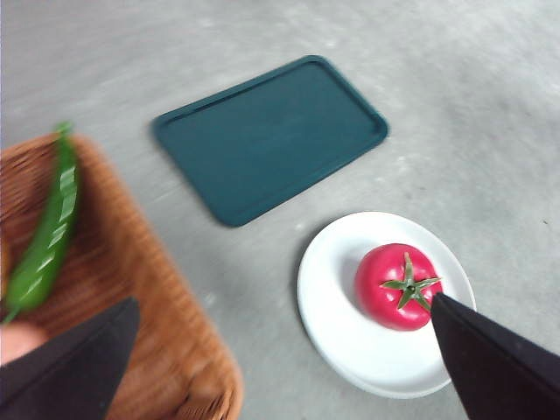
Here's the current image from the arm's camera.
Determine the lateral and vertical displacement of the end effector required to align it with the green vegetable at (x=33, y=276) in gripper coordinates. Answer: Left 206 millimeters, down 92 millimeters
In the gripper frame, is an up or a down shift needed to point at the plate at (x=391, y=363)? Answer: Down
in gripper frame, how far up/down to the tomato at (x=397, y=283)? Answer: Down 119 millimeters
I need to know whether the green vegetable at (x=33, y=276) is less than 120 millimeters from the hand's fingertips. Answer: No
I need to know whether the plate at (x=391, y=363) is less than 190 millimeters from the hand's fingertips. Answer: No
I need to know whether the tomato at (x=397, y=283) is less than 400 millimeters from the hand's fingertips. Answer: Yes
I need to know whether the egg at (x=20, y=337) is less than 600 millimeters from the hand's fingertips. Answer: Yes
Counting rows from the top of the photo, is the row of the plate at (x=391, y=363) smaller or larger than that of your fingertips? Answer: Larger
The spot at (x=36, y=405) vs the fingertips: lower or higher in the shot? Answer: Lower
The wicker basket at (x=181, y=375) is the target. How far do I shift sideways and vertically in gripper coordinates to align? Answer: Left 90 millimeters, down 179 millimeters
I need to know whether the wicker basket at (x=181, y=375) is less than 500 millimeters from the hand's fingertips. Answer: Yes
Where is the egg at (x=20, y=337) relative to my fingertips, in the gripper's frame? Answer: Left 198 millimeters, down 121 millimeters, forward 138 millimeters
